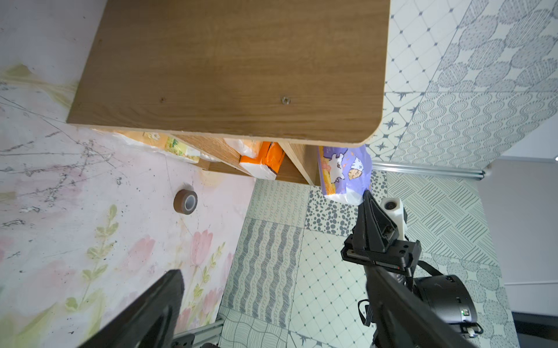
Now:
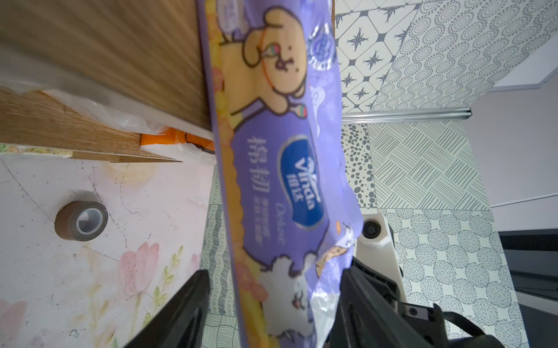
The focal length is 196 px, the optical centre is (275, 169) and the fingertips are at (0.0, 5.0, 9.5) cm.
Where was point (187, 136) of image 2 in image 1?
[265, 161]
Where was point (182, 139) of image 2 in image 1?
[263, 162]
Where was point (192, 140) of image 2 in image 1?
[267, 163]
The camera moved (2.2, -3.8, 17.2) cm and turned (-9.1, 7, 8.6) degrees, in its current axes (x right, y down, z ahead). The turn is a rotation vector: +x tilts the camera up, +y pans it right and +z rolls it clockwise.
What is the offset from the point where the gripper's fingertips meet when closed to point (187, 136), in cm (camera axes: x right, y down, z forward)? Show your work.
Same point in image 1: (265, 161)
Lens distortion: small
With the camera's turn undone = (265, 161) rotated by (9.1, -7, -8.6) degrees = (237, 133)
Shift in x = 237 - 187 = 50 px
Pixels from centre = 237 - 275 = -38 px
Depth = (focal length × move right - pixels from centre × move ahead) / shift = (196 × 2.2 - (-38) × 17.2) / 50 = (431.2 - (-653.6)) / 50 = 1084.8 / 50 = 21.7 cm
Right of the camera ≈ -9.7 cm
Down from the camera ≈ -3.4 cm
Offset = (right, down, depth) - fingertips = (-9.7, -3.4, 21.7) - (0.0, 5.0, 9.5) = (-9.7, -8.4, 12.2) cm
If I closed now, would that point be between the fingertips? no
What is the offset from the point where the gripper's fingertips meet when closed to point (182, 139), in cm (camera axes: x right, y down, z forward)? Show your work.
Same point in image 1: (263, 162)
Lens distortion: small
With the camera's turn undone = (263, 162) rotated by (9.1, -7, -8.6) degrees = (235, 134)
Shift in x = 235 - 182 = 53 px
Pixels from centre = 235 - 275 = -40 px
Depth = (focal length × move right - pixels from centre × move ahead) / shift = (196 × 2.2 - (-40) × 17.2) / 53 = (431.2 - (-688)) / 53 = 1119.2 / 53 = 21.1 cm
Right of the camera ≈ -10.0 cm
Down from the camera ≈ -3.0 cm
Offset = (right, down, depth) - fingertips = (-10.0, -3.0, 21.1) - (0.0, 5.0, 9.5) = (-10.0, -8.0, 11.6) cm
If I closed now, would that point be between the fingertips? no
